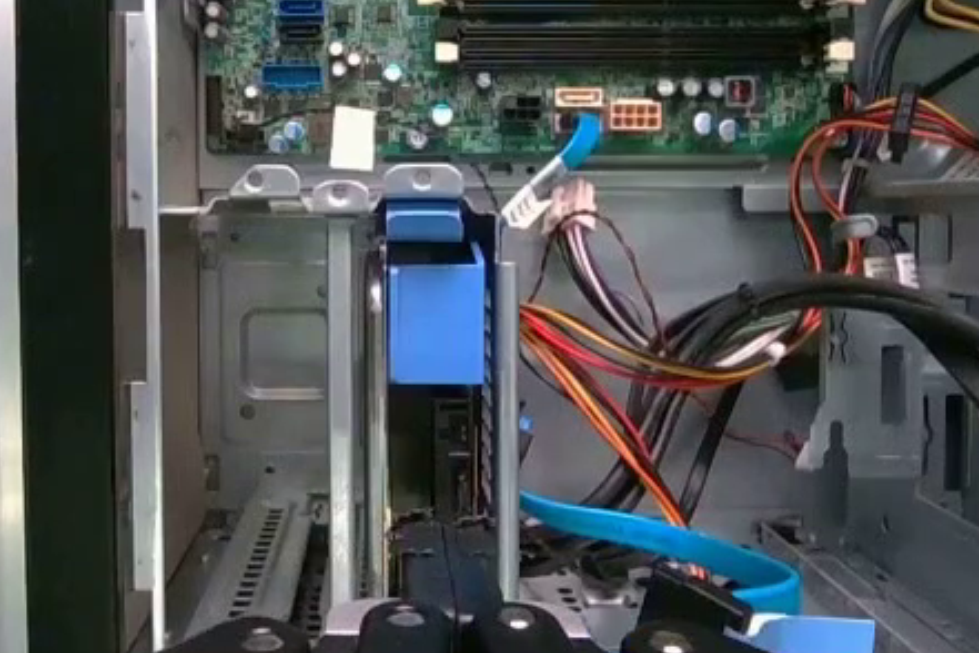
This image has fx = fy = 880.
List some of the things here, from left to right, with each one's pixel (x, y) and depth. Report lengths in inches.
- blue plastic latch: [407, 220], 7.4 in
- blue plastic latch: [436, 312], 7.6 in
- black RAM slot: [482, 47], 12.8 in
- blue flat cable: [587, 136], 11.4 in
- blue flat cable: [766, 585], 7.7 in

